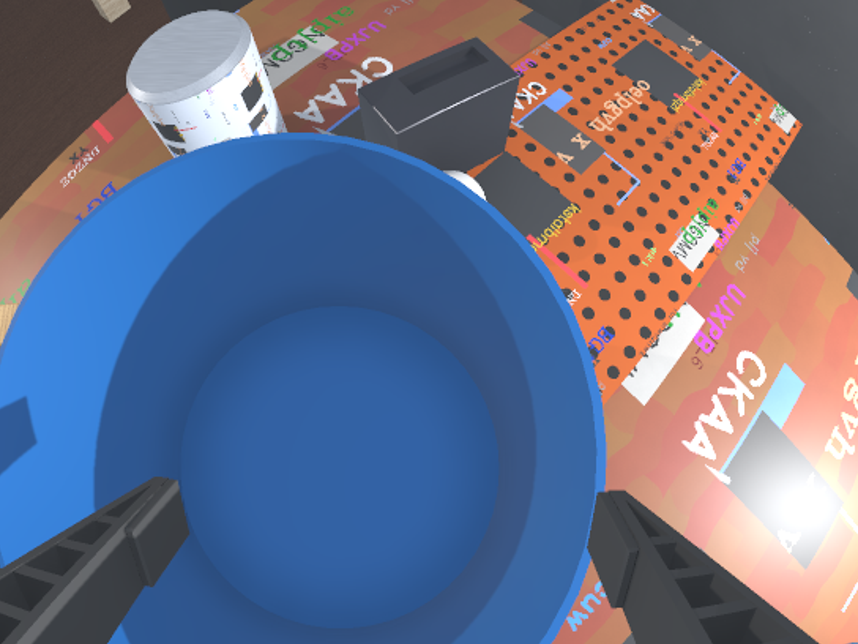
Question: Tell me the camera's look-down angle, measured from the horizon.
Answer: 72°

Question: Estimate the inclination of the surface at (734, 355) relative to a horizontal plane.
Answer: 0°

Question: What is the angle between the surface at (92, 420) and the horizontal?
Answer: 88°

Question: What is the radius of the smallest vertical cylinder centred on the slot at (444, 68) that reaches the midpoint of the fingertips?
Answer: 0.224 m

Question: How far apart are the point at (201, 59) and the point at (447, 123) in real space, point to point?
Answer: 0.136 m

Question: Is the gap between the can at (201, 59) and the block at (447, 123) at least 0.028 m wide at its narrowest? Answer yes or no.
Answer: yes

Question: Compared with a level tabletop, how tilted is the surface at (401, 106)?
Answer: 0°

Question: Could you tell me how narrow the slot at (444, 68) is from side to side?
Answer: 0.016 m

